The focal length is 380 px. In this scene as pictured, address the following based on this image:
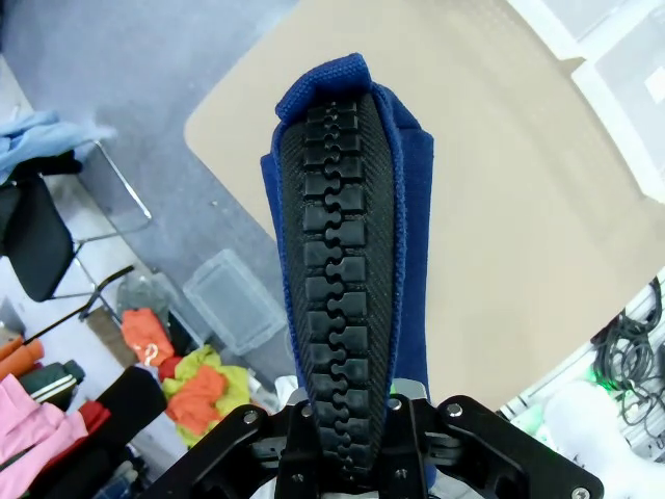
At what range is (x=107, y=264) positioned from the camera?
1596 mm

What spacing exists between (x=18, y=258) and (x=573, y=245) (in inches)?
71.08

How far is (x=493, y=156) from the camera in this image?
409 millimetres

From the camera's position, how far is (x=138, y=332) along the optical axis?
1.40 metres

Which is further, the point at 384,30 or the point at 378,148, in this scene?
the point at 384,30

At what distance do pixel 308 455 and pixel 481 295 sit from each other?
16.49 inches

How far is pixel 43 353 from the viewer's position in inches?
37.22

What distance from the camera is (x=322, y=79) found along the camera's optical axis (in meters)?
0.09

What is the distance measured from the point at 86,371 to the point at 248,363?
107.6 centimetres

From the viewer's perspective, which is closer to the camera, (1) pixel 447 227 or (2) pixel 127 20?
(1) pixel 447 227

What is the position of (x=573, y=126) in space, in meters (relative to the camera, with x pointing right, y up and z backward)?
(0.295, 0.160, -0.382)

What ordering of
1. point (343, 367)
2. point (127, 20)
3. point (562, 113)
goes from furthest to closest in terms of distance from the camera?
point (127, 20) → point (562, 113) → point (343, 367)

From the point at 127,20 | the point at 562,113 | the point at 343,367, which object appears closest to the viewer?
the point at 343,367

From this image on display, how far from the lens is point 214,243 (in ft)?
4.89

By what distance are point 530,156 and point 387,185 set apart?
404mm

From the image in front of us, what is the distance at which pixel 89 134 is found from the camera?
1.43m

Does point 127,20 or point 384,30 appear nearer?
point 384,30

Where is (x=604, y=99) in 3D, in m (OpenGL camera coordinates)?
(0.304, 0.176, -0.322)

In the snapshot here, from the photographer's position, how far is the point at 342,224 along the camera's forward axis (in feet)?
0.26

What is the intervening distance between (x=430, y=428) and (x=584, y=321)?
0.48 meters

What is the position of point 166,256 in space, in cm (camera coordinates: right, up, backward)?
(-73.4, -0.3, -154.0)

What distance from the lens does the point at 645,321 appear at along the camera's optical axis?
0.56m

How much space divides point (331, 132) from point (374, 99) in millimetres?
16
